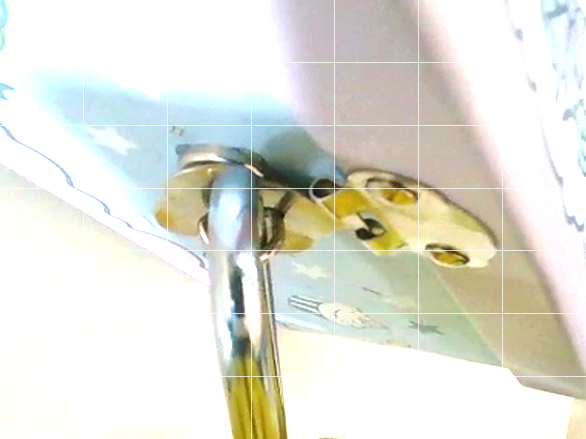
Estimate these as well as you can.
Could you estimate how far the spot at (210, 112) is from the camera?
roughly 6.1 cm

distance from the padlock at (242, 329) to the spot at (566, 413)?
roughly 57.5 cm

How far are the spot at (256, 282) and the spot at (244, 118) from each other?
roughly 1.7 cm

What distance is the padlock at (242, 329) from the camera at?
roughly 6.3 cm

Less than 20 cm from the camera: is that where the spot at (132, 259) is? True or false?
true

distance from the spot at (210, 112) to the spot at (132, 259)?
roughly 6.8 cm

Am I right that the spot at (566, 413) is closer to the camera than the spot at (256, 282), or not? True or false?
false

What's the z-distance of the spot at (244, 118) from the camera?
roughly 6.1 cm

